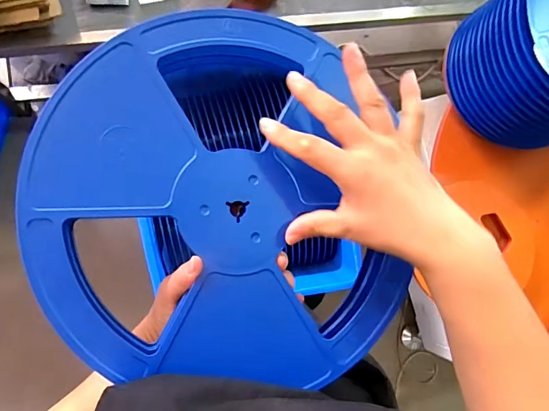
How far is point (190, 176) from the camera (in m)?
0.311
